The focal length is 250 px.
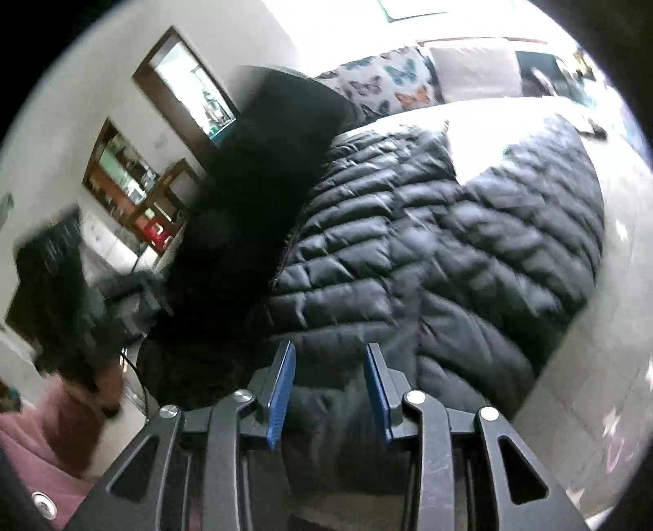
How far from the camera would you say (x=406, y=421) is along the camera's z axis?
0.222 feet

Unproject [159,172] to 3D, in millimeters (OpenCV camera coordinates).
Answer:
(-2094, -1336, 2351)

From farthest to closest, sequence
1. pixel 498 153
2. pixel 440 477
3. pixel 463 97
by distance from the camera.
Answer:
pixel 463 97
pixel 498 153
pixel 440 477

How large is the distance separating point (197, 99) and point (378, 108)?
3.09 m

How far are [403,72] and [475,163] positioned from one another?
59.88 inches

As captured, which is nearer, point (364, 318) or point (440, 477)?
point (440, 477)

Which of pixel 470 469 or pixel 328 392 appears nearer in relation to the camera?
pixel 470 469

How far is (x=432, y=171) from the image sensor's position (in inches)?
9.38

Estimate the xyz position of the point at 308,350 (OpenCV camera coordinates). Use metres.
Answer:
(-0.016, 0.053, 0.187)

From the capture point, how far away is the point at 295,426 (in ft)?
0.50

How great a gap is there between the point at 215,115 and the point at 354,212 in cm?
412.6

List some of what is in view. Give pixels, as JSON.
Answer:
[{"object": "black puffer jacket", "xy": [429, 245]}, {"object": "table", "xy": [604, 327]}]

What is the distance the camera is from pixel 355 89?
134.5 centimetres

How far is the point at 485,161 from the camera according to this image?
0.26 metres

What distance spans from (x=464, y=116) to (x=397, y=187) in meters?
0.30

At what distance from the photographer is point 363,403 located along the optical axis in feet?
0.46

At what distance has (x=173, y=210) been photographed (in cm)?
267.9

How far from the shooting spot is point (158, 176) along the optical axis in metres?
2.39
